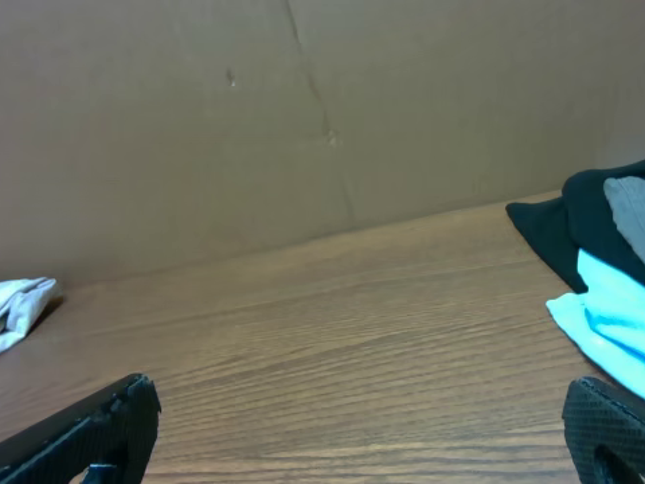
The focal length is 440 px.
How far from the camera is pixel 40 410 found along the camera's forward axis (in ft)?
1.569

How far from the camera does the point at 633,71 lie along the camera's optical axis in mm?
502

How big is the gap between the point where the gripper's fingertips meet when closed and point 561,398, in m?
0.260

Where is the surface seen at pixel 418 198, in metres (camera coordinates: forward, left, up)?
(0.621, -0.140, 0.063)

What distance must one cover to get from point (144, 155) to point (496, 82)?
1.618 feet

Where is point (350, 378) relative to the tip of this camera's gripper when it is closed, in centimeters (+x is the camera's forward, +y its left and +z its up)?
(28.1, -1.6, -8.3)

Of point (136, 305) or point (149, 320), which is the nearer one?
point (149, 320)

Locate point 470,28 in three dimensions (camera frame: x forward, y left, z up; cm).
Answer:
(50.8, -17.9, 25.6)

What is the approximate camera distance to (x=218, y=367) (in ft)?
1.478

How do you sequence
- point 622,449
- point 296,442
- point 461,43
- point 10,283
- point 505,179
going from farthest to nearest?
point 10,283
point 505,179
point 461,43
point 296,442
point 622,449

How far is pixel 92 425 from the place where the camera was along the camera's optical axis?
2.99 inches

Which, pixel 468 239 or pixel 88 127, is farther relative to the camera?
pixel 88 127

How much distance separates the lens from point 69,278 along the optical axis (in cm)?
78.1

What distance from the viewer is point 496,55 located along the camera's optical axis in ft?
1.699

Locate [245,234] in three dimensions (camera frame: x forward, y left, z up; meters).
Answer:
(0.688, 0.117, 0.011)

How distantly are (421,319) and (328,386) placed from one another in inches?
4.35

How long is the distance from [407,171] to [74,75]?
463mm

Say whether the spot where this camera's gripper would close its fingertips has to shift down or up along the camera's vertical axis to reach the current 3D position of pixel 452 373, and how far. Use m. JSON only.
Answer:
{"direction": "down", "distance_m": 0.071}

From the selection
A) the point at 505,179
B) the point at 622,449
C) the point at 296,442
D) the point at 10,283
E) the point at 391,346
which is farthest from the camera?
the point at 10,283

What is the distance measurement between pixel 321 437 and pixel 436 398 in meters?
0.091

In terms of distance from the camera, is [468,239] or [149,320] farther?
[149,320]

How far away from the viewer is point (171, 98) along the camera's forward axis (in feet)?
1.968

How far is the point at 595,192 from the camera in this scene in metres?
0.469

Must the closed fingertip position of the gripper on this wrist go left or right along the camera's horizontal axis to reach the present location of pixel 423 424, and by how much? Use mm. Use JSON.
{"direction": "right", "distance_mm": 65}

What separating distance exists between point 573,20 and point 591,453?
563mm

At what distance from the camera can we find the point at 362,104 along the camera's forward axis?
56.9cm

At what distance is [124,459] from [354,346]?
0.338 metres
